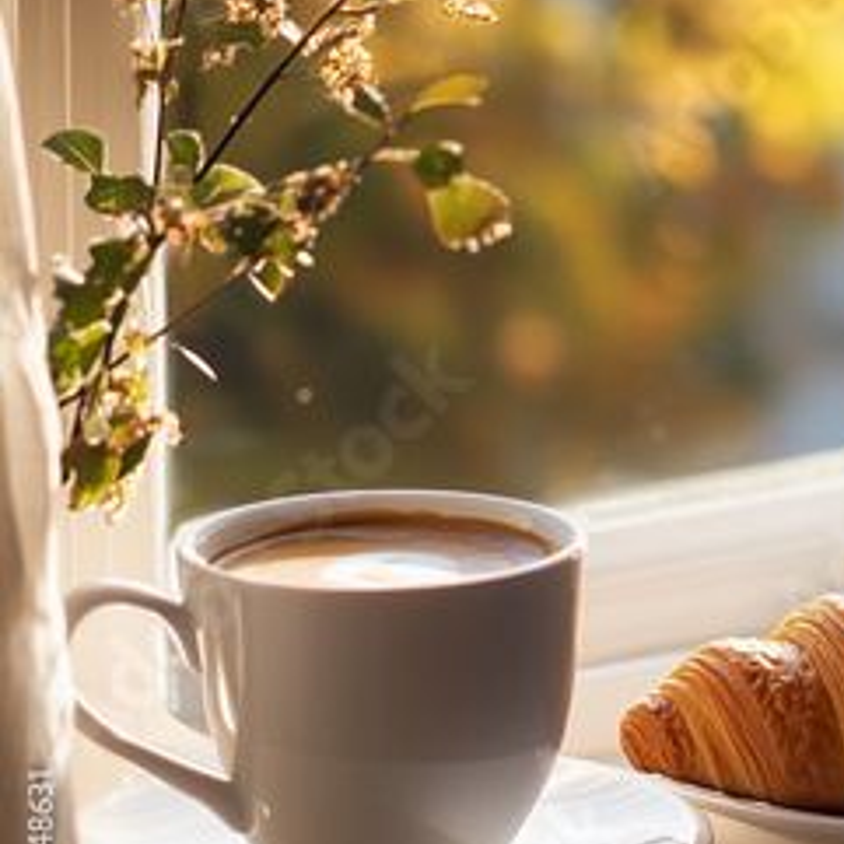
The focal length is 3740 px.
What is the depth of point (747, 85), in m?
1.120
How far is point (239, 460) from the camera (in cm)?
102.3
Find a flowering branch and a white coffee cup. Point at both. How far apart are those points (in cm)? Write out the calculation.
Flowering branch: at (341, 61), depth ≈ 84.7 cm
White coffee cup: at (365, 684), depth ≈ 83.0 cm
Difference in the image plane ≈ 14.0 cm
Depth difference = 84.7 − 83.0 = 1.7 cm
Total distance = √(difference in the image plane² + depth difference²) = √(14.0² + 1.7²) = 14.1 cm
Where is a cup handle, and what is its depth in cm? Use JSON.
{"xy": [124, 740], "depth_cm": 84.8}
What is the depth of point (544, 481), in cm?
109.6
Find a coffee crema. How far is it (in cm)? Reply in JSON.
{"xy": [386, 551], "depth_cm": 87.0}
